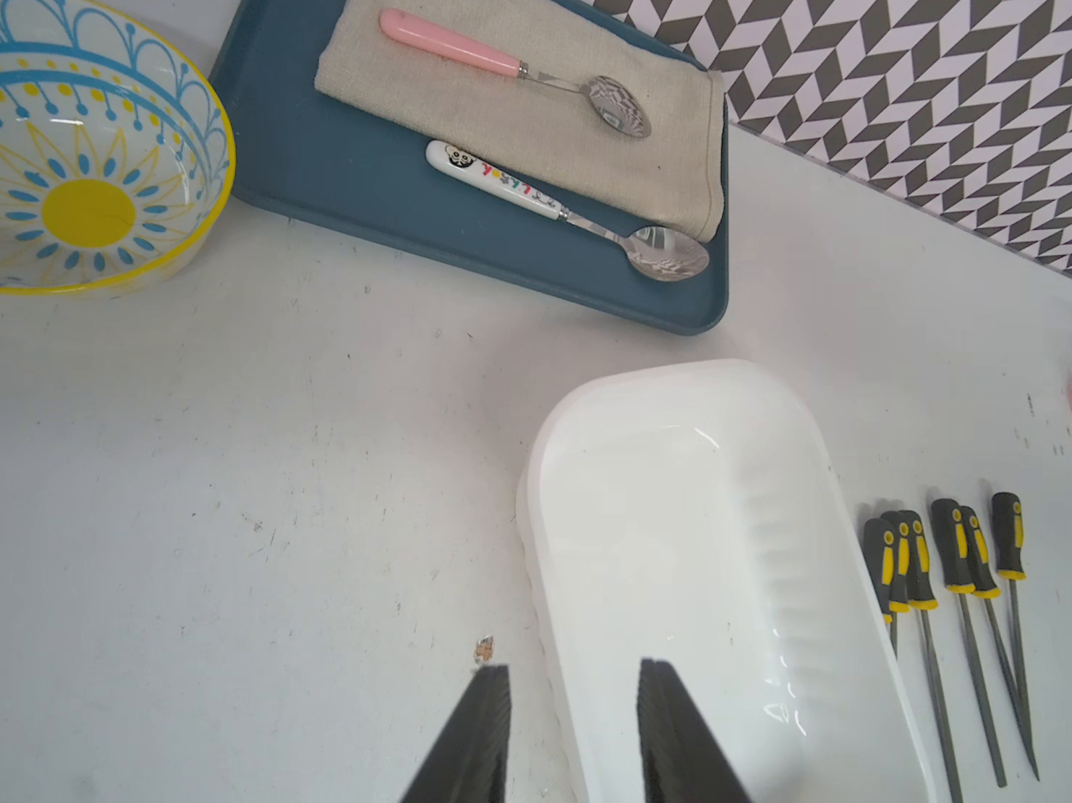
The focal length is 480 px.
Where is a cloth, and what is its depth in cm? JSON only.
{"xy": [536, 129], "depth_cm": 32.5}
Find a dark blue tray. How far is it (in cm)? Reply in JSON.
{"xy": [315, 147], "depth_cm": 28.3}
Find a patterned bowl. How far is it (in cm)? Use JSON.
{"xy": [25, 144], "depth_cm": 22.6}
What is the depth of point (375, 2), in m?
0.308
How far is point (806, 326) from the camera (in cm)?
39.1
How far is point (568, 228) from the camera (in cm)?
32.9
